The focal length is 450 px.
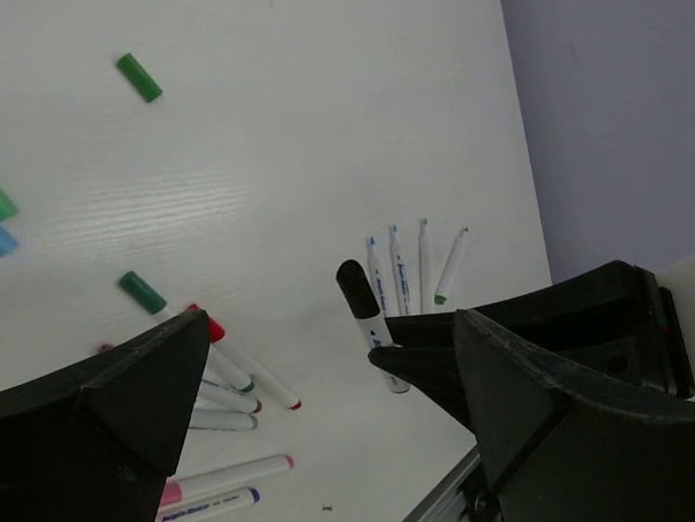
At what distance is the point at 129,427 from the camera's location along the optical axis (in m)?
0.095

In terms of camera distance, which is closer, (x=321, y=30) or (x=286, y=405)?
(x=286, y=405)

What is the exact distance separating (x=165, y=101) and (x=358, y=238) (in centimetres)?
20.4

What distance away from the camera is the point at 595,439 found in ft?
0.211

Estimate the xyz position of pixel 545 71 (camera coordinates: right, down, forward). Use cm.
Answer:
(31.2, -29.9, 70.4)

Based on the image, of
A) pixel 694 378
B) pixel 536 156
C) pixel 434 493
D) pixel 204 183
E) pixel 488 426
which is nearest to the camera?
pixel 488 426

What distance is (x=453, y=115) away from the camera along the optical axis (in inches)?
22.26

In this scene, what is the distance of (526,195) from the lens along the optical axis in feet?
2.270

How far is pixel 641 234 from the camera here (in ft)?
2.195

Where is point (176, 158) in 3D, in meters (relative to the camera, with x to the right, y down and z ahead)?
(-0.120, -0.072, 0.315)

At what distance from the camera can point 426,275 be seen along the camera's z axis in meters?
0.497

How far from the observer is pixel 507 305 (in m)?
0.214

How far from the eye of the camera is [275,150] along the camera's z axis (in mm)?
373

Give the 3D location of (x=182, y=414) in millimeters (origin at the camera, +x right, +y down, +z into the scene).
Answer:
(-46, 43, 125)

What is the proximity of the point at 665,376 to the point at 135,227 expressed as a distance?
29.4 cm

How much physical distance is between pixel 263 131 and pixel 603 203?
1.873ft

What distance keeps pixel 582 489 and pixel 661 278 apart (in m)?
0.164

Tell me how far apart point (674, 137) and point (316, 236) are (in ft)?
1.791

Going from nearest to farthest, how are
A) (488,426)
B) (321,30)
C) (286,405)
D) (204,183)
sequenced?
(488,426)
(204,183)
(286,405)
(321,30)

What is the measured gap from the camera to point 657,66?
608 millimetres

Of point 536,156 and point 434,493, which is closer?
point 434,493

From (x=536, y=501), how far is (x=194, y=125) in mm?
317
